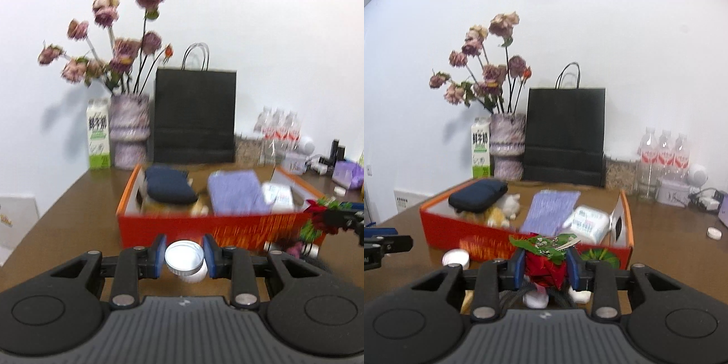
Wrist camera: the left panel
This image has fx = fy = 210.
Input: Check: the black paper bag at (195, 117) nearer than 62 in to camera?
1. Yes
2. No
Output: 1. Yes
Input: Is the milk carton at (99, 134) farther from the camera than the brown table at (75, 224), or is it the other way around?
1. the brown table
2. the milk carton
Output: 2. the milk carton
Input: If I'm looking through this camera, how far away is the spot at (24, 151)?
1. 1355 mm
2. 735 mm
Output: 2. 735 mm
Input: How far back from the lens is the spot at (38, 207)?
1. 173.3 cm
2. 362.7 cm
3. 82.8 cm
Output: 3. 82.8 cm
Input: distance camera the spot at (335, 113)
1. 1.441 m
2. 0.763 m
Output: 2. 0.763 m
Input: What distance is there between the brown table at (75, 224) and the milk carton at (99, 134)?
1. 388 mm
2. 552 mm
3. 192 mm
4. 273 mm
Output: 1. 388 mm
